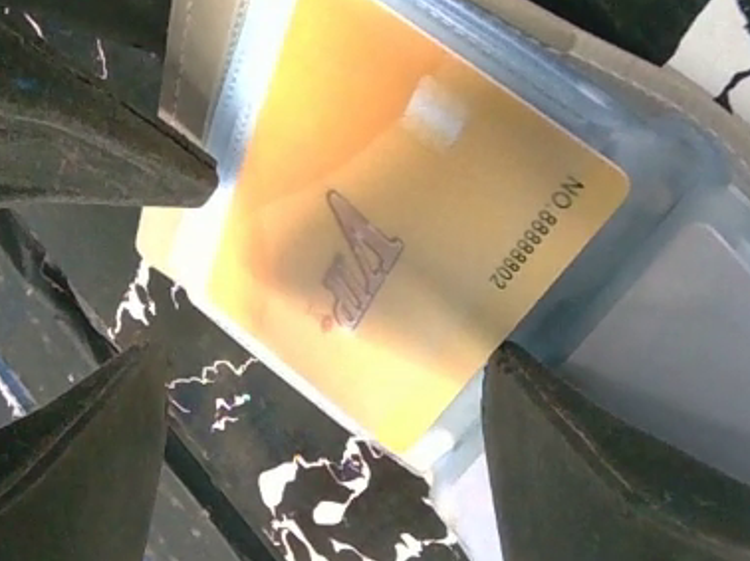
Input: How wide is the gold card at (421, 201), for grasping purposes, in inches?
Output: 2.1 in
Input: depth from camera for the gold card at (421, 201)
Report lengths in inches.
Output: 5.3 in
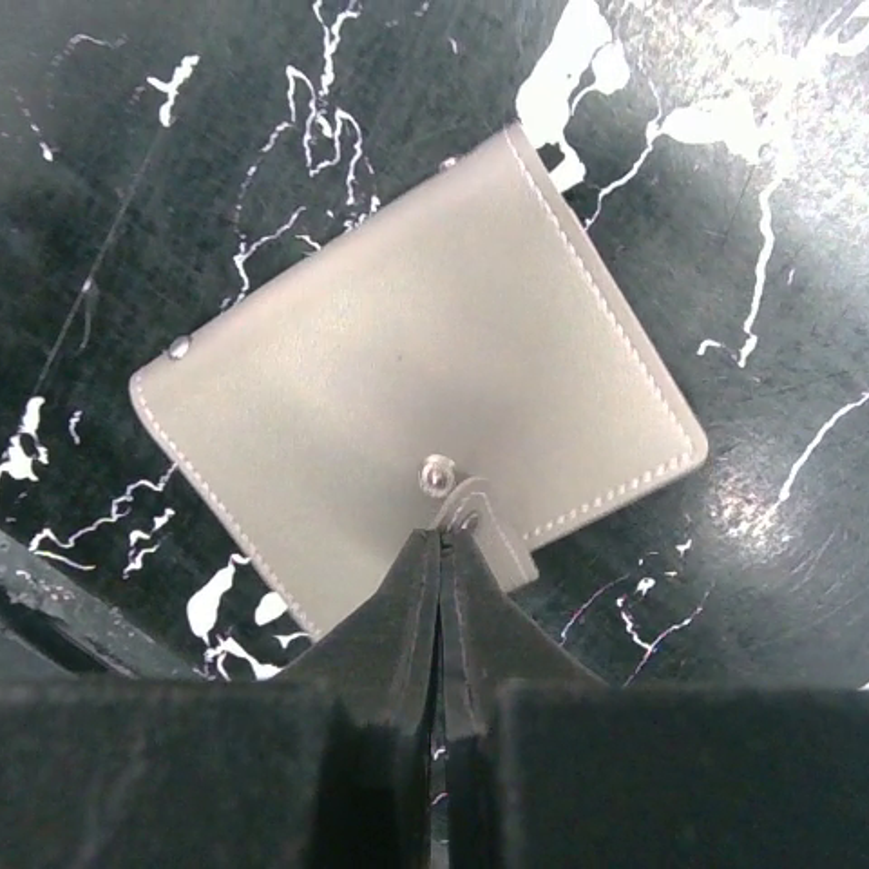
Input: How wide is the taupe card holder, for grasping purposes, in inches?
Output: 4.0 in
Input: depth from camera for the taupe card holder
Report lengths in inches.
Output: 6.4 in
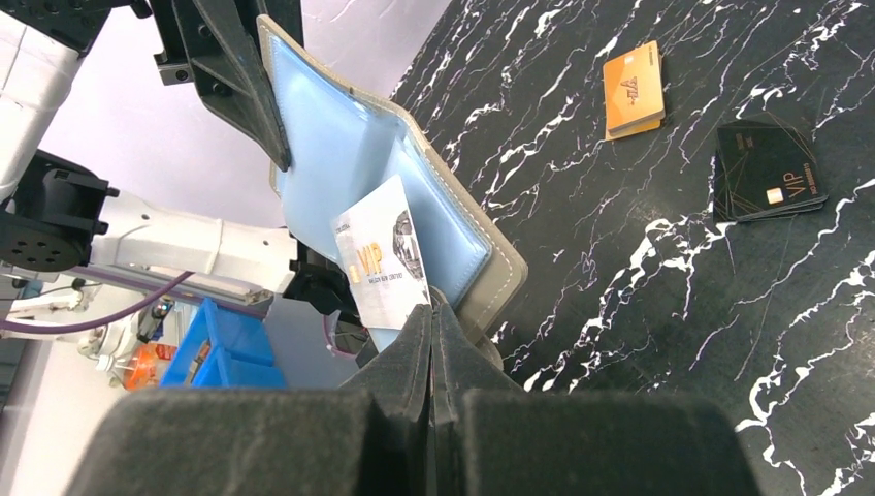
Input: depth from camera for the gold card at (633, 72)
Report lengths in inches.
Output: 17.5 in
